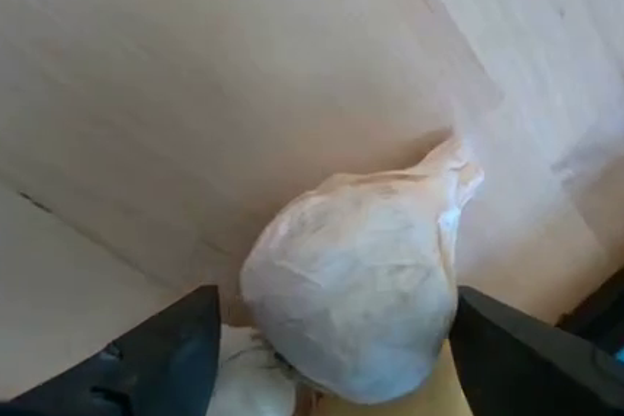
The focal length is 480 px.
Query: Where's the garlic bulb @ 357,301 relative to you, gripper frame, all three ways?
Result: Right 0.1 cm, up 1.1 cm, back 1.8 cm
